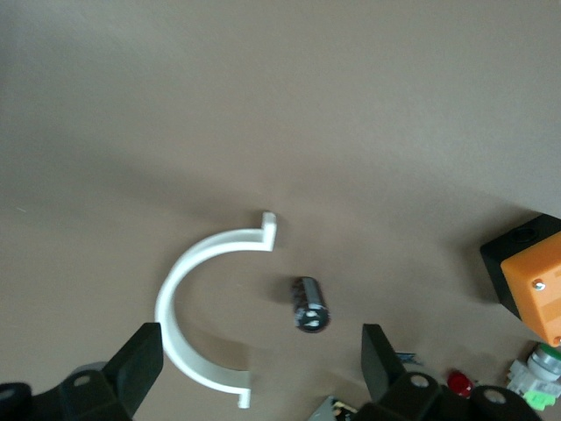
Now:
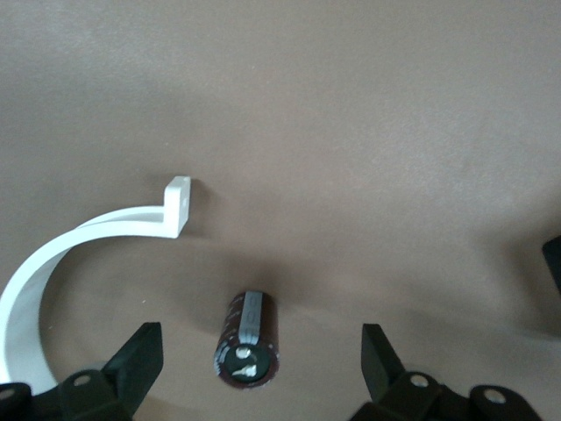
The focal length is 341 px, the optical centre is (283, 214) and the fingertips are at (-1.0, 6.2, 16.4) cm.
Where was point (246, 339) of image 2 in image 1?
[313, 306]
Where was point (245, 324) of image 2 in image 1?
[311, 298]
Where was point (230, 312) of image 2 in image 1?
[297, 291]
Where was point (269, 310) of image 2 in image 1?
[319, 289]
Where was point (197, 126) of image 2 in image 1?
[277, 182]
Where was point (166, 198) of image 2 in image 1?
[265, 228]
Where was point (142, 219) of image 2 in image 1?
[247, 240]
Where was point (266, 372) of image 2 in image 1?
[323, 323]
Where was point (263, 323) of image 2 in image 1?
[319, 297]
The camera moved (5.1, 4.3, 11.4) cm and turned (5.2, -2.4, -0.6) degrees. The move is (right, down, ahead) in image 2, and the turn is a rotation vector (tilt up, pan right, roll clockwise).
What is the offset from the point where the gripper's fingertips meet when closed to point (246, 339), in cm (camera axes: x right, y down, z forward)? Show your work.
In image 1: (313, 306)
Lens distortion: small
With the camera's turn undone = (313, 306) rotated by (-5.2, 2.4, 0.6) degrees = (327, 341)
Shift in x = 327 - 246 = 81 px
Pixels from centre = 327 - 283 = 44 px
Depth = (focal length × move right - pixels from centre × move ahead) / shift = (341 × 5.1 - 44 × 11.4) / 81 = (1739.1 - 501.6) / 81 = 1237.5 / 81 = 15.3 cm
Right of the camera = (x - centre x) × depth / focal length = (246 - 283) × 15.3 / 341 = -1.7 cm
Down from the camera = (y - centre y) × depth / focal length = (339 - 214) × 15.3 / 341 = 5.6 cm
Offset = (right, down, depth) - fingertips = (-1.7, 5.6, 15.3) - (-1.0, 6.2, 16.4) = (-0.7, -0.6, -1.1) cm
Between the fingers? yes
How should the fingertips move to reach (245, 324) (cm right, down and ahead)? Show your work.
In image 1: (311, 298)
Lens distortion: small
With the camera's turn undone = (311, 298) rotated by (-5.2, 2.4, 0.6) degrees = (325, 333)
Shift in x = 325 - 245 = 80 px
Pixels from centre = 325 - 283 = 42 px
Depth = (focal length × move right - pixels from centre × move ahead) / shift = (341 × 5.1 - 42 × 11.4) / 80 = (1739.1 - 478.8) / 80 = 1260.3 / 80 = 15.8 cm
Right of the camera = (x - centre x) × depth / focal length = (245 - 283) × 15.8 / 341 = -1.8 cm
Down from the camera = (y - centre y) × depth / focal length = (324 - 214) × 15.8 / 341 = 5.1 cm
Offset = (right, down, depth) - fingertips = (-1.8, 5.1, 15.8) - (-1.0, 6.2, 16.4) = (-0.8, -1.1, -0.6) cm
Between the fingers? maybe
